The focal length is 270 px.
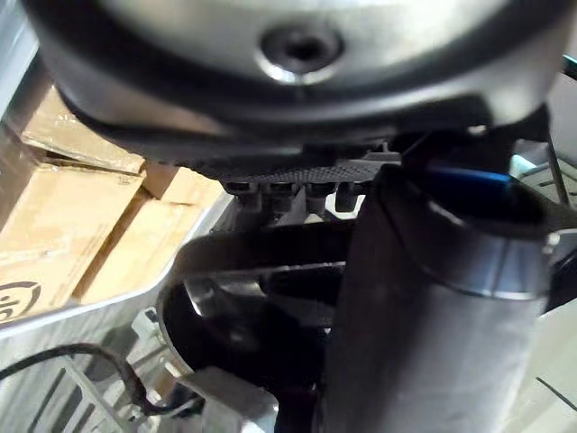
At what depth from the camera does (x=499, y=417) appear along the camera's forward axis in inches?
2.22

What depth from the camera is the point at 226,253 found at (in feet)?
0.360

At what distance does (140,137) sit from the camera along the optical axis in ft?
0.174

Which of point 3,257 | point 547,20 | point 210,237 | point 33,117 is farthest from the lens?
point 3,257

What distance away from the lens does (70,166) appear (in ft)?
1.037

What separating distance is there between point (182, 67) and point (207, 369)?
123 mm

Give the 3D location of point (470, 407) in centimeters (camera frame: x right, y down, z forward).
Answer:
(3.5, 3.6, 5.5)

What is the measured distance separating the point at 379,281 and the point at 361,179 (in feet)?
0.155

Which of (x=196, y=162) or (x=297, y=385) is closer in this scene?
(x=196, y=162)

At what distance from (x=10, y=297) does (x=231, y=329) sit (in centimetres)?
44.4

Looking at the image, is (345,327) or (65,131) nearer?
(345,327)

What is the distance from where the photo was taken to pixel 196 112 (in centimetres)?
4.6

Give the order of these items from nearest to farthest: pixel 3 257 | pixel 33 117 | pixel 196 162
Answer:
1. pixel 196 162
2. pixel 33 117
3. pixel 3 257

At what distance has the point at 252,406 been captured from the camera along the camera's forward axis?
0.107 meters

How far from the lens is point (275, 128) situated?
0.048m

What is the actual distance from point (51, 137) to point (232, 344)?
1.030 feet

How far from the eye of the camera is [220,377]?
11.9 cm

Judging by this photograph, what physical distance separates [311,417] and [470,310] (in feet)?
0.295

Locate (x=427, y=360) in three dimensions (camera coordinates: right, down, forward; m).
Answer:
(0.025, 0.025, 0.053)

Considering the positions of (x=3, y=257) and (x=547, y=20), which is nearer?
(x=547, y=20)

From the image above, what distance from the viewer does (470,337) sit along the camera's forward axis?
1.96 inches

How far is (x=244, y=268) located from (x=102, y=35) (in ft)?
0.266

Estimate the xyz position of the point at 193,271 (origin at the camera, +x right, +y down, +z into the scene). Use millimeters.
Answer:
(-44, 17, 112)
